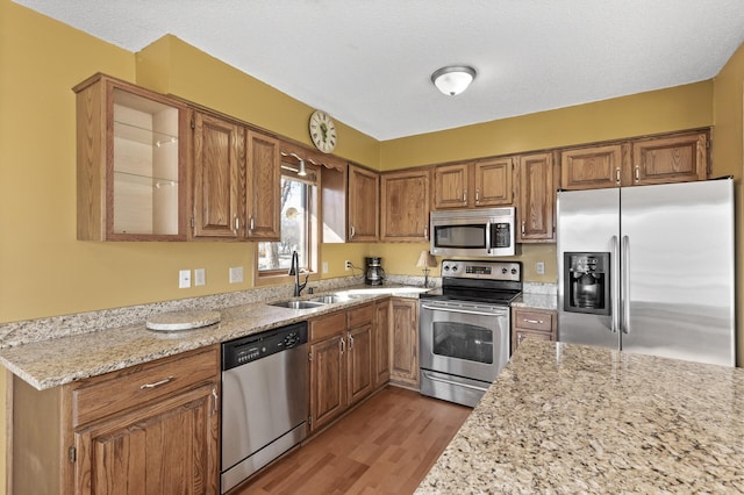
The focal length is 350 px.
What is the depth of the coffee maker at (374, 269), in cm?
411.3
